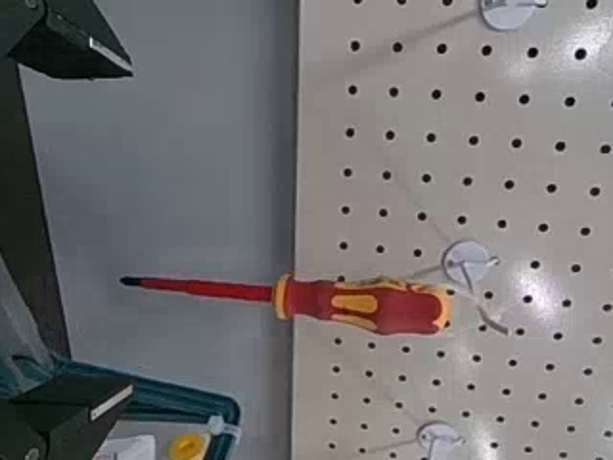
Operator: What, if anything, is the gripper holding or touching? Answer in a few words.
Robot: Nothing
Operator: Answer this for the image: the screwdriver located at (336, 301) closer to the camera than the spot at (318, 207)? True or false?
Robot: true
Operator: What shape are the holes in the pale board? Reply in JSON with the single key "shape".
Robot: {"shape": "round"}
Operator: Compared with the spot at (227, 382), is the spot at (227, 179) closer to the camera? True or false?
Robot: true
Operator: How long would a straight line from the spot at (558, 45) to the spot at (318, 207) be?
Robot: 194 mm
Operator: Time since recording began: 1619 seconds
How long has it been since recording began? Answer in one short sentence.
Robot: It has been 1619 seconds since recording began.
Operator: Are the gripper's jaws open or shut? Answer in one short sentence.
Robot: The gripper's jaws are open.
